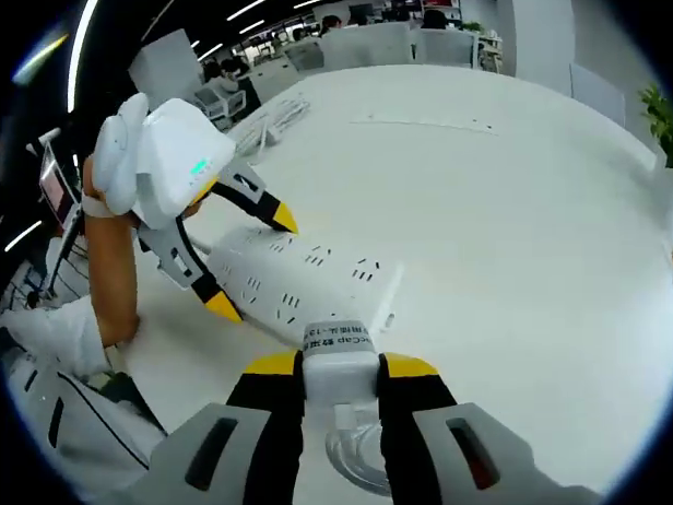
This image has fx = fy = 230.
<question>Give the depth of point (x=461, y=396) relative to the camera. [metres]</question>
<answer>0.127 m</answer>
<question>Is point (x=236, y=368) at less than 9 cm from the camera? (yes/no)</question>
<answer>No</answer>
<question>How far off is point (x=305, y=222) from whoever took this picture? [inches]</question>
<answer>10.4 in</answer>
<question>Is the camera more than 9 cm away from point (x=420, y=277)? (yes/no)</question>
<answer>Yes</answer>
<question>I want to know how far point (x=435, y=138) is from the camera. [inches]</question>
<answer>11.9 in</answer>
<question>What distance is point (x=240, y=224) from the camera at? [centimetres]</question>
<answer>30.0 cm</answer>
